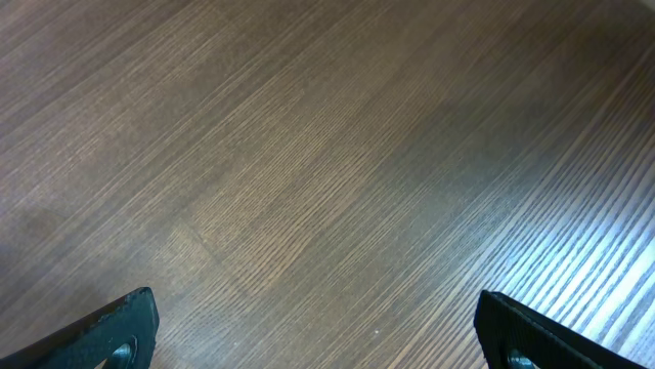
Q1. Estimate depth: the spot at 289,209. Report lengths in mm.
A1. Somewhere near 303 millimetres.

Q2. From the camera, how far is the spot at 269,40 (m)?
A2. Close to 0.334 metres.

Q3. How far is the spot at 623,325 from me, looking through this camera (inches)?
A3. Maybe 11.4 inches.

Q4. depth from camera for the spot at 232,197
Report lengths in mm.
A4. Maybe 303 millimetres.

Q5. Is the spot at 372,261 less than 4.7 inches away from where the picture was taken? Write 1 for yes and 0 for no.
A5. 0

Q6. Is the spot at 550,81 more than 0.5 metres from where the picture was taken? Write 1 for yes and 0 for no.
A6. 0

